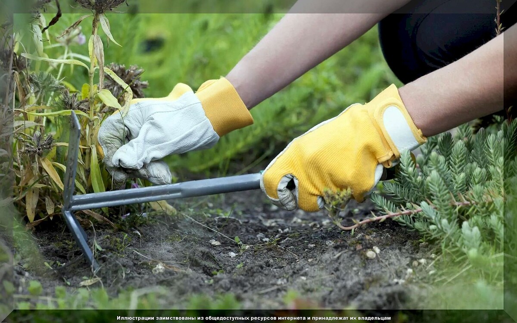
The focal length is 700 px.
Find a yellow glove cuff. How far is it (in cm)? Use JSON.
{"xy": [223, 106], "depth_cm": 78.5}
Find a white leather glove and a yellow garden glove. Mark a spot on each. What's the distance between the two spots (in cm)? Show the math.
White leather glove: at (169, 129), depth ≈ 75.4 cm
Yellow garden glove: at (343, 153), depth ≈ 69.5 cm
Difference in the image plane ≈ 18.3 cm
Depth difference = 75.4 − 69.5 = 5.9 cm
Straight-line distance = √(difference in the image plane² + depth difference²) = √(18.3² + 5.9²) = 19.2 cm
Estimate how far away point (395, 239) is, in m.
0.695
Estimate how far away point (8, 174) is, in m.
0.695
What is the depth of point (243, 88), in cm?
80.1
